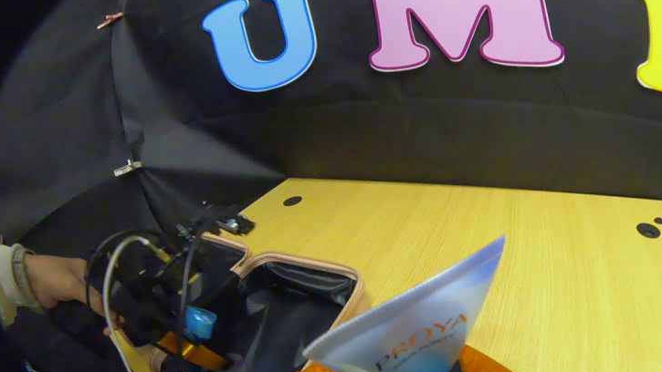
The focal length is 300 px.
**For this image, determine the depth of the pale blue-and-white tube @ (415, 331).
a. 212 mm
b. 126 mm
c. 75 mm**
c

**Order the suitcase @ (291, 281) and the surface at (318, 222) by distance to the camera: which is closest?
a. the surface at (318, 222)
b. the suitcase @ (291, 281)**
b

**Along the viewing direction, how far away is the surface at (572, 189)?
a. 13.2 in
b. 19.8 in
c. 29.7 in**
b

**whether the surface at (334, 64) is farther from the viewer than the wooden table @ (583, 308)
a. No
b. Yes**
b

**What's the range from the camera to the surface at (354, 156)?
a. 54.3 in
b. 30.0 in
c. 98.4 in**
b

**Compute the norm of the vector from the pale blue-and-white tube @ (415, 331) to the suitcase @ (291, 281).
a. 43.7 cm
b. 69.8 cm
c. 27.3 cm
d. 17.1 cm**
a

